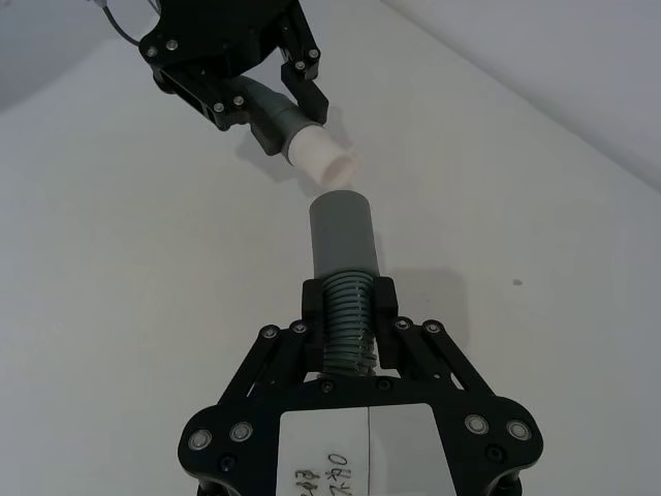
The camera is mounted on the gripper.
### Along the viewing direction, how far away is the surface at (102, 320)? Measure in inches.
9.8 inches

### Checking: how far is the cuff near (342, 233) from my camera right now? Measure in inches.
6.7 inches

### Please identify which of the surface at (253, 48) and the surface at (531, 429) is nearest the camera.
the surface at (531, 429)

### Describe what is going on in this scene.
Two black grippers face each other over a plain, pale surface. The nearer one holds a ribbed hose with a smooth grey end, and the other holds a grey piece with a white tube end. The two open ends are close to each other, as if they might be joined.

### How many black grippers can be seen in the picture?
There are two black grippers.

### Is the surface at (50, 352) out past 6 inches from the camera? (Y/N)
Y

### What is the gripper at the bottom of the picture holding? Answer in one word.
Hose

